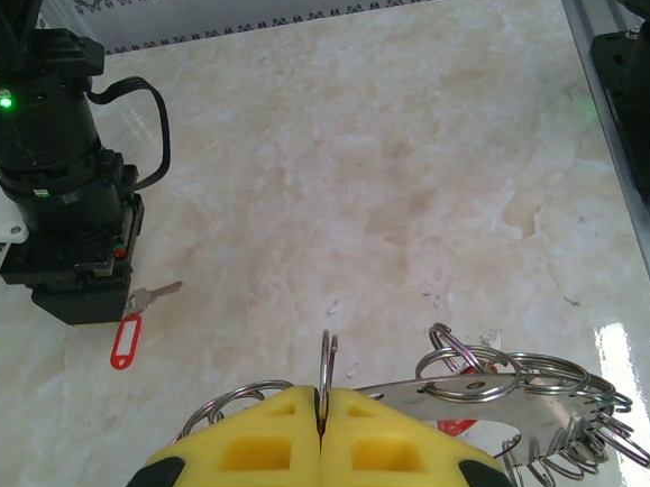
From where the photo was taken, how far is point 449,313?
313mm

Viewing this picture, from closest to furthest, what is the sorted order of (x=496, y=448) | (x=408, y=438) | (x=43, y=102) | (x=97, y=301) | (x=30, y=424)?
(x=408, y=438)
(x=43, y=102)
(x=496, y=448)
(x=97, y=301)
(x=30, y=424)

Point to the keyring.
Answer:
(494, 393)

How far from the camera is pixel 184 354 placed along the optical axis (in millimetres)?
343

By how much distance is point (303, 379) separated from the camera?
1.013 ft

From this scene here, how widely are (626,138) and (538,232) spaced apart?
0.115m

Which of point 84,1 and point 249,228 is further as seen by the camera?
point 84,1

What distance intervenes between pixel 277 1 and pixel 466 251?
52.6cm

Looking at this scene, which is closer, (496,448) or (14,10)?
(14,10)

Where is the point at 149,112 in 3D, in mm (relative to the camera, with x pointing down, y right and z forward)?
(-168, -225, 563)

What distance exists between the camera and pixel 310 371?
0.311 m

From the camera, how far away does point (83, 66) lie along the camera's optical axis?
217mm

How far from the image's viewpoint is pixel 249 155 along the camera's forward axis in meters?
0.466

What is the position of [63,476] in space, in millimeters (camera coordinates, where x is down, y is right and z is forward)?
(167, -187, 307)

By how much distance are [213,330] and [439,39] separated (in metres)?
0.405

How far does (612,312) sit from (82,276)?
340 millimetres

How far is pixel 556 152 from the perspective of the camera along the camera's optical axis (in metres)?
0.374

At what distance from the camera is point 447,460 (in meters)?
0.064
